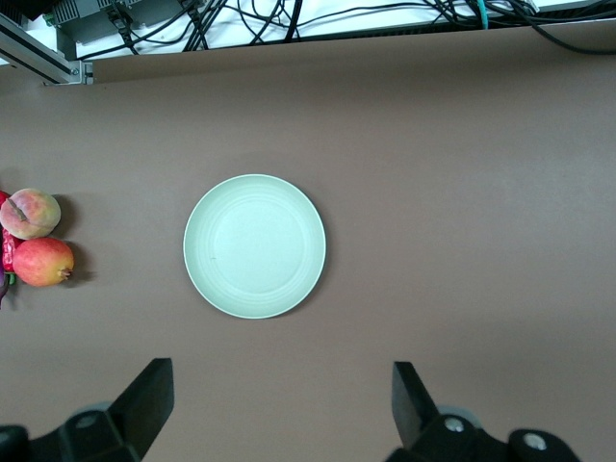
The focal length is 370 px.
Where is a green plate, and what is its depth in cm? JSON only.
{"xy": [255, 233], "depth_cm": 60.3}
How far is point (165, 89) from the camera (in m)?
0.627
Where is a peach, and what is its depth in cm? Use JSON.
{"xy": [31, 212], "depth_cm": 57.3}
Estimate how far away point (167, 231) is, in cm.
62.0
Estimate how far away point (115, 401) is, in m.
0.116
